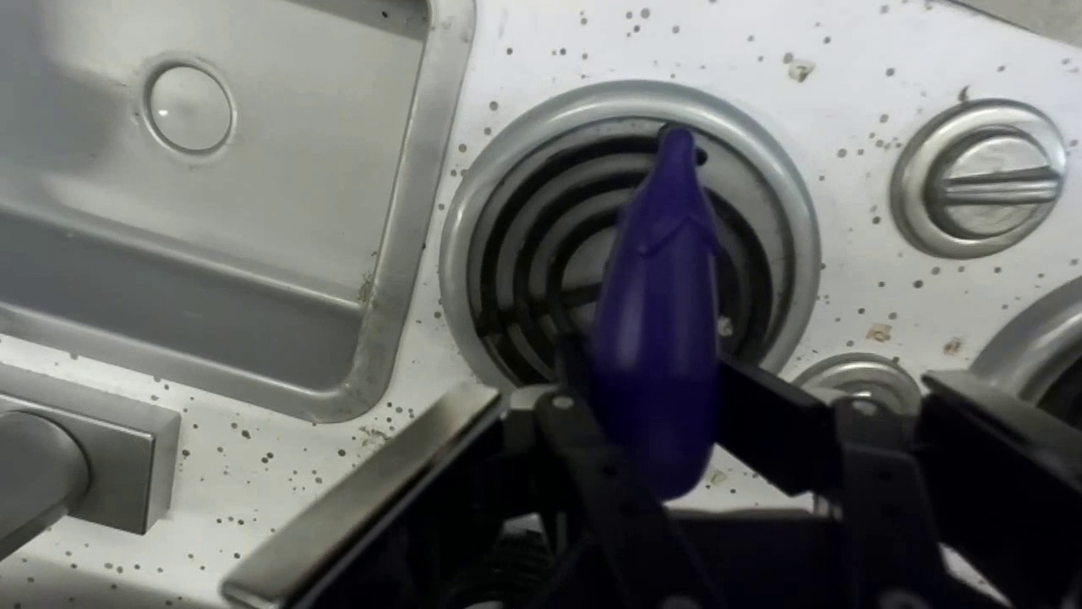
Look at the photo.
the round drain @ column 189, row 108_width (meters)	0.04
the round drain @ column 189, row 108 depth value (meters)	0.27
